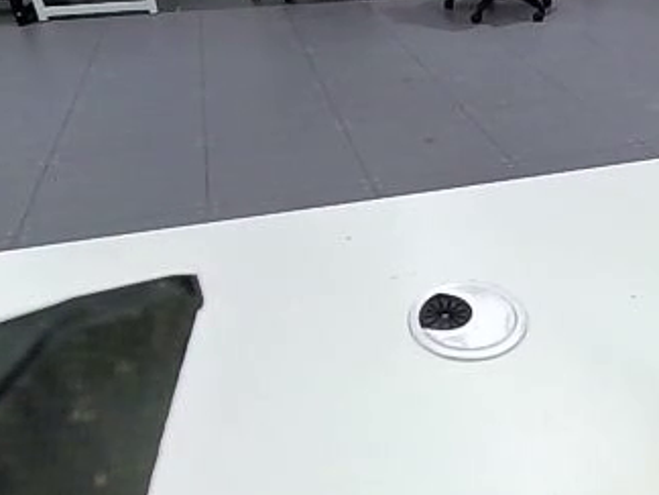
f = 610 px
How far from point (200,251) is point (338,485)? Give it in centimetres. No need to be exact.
18cm

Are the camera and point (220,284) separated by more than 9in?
yes

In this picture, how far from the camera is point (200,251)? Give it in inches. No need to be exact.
15in

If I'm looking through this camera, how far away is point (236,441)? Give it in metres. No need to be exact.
0.26m

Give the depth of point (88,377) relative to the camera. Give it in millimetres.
73mm

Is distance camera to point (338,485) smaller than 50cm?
yes

